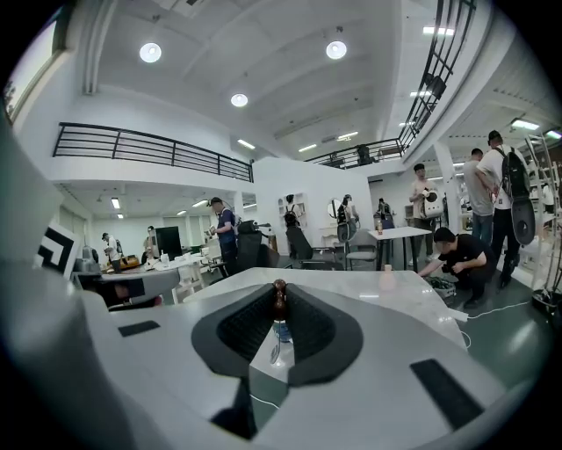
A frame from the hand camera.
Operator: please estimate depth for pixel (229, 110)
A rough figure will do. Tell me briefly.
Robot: About 4.1 m from the camera.
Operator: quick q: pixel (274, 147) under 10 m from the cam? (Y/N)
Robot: Y
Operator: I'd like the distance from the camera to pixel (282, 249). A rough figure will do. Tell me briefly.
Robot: That's 4.3 m.
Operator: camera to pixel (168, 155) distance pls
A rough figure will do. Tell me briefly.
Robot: That's 2.8 m.
